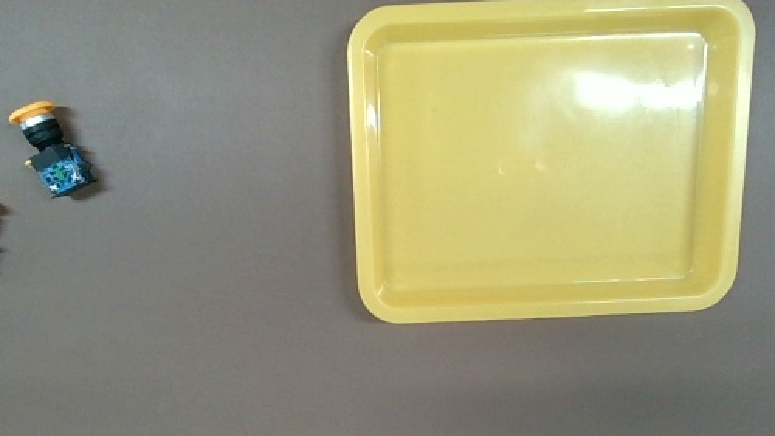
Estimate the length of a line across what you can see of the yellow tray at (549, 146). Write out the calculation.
True size ≈ 33.3 cm
Edge pixels: (354, 166), (744, 148)
Apparent size = sqrt((744 - 354)^2 + (166 - 148)^2) = 390 px
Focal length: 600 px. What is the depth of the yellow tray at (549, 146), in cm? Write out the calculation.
Distance = focal length * true size / apparent size = 600 * 33.3 / 390 = 51.2 cm
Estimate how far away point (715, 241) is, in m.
0.53
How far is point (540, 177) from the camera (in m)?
0.54
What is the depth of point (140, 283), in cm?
55.9
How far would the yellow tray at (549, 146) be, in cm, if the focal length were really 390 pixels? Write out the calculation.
Distance = focal length * true size / apparent size = 390 * 33.3 / 390 = 33.3 cm
